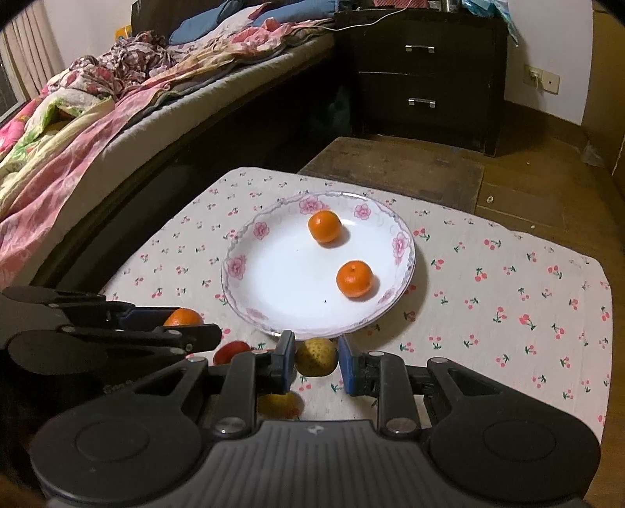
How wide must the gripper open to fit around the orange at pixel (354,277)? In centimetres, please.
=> 3.3 centimetres
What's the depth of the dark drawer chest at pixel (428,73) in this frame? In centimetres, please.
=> 72.6 centimetres
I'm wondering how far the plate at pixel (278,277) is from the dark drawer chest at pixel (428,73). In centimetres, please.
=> 87.0 centimetres
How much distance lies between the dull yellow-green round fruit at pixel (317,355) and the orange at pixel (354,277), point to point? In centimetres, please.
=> 12.9 centimetres
